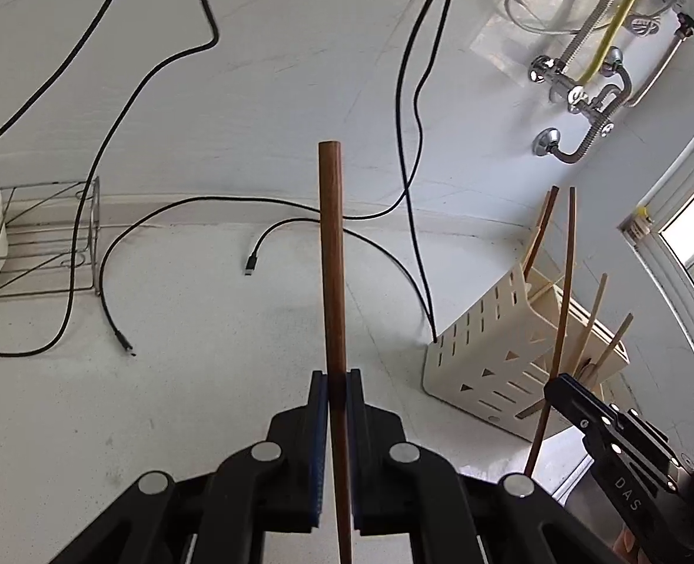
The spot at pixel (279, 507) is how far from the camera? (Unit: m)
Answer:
It's roughly 0.064 meters from the lens.
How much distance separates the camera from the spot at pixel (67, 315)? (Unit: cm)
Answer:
Approximately 26.0 centimeters.
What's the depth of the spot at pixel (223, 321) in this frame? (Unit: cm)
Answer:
I'd estimate 34.8 centimeters.
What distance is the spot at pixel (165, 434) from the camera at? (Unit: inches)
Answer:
Around 9.9 inches.
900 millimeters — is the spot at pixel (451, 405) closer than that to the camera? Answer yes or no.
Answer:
yes
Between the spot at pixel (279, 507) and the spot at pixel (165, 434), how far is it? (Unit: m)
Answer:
It's about 0.246 meters.
